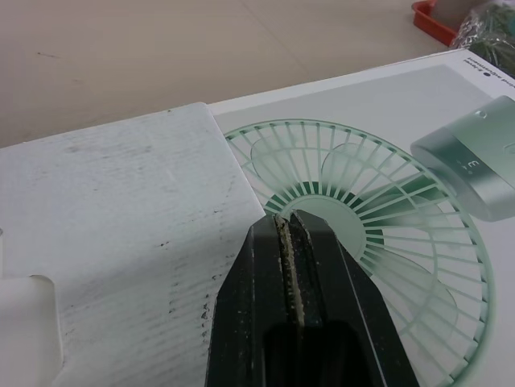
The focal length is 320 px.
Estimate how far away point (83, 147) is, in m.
0.113
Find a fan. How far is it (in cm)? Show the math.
Location: (392, 214)
Edges: (285, 120), (485, 344)
Size in pixels = √((485 - 285)² + (344 - 120)²) = 300 px
True size ≈ 10.2 cm
Depth = focal length × true size / size in pixels = 320 × 10.2 / 300 = 10.9 cm
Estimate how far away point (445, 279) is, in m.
0.095
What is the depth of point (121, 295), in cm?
8.5
